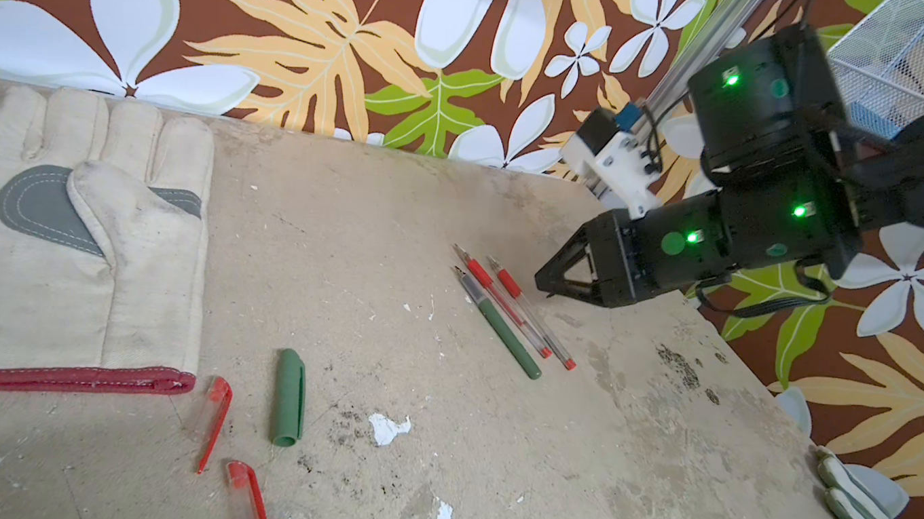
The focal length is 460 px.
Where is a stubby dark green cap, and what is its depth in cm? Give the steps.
Location: (288, 398)
Opposite edges: (286, 447), (291, 348)
Size in pixels = √((291 - 286)² + (447 - 348)²) = 99 px
True size ≈ 5.8 cm
Distance from the camera = focal length × true size / size in pixels = 460 × 5.8 / 99 = 26.9 cm
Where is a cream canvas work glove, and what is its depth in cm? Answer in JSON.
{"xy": [47, 260], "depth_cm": 25.7}
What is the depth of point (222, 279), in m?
0.315
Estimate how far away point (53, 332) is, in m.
0.234
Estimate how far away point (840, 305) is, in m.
0.575
